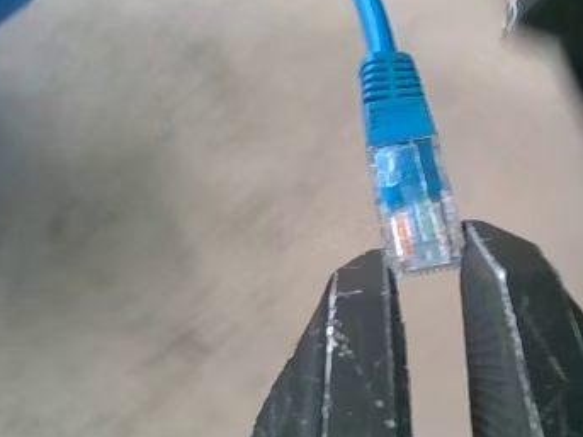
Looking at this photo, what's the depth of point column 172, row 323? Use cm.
~15 cm.
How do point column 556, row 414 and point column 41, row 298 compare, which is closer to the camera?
Point column 556, row 414.
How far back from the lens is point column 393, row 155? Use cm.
~10 cm.
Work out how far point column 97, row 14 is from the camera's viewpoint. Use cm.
~22 cm.
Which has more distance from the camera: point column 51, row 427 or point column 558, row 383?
Point column 51, row 427.
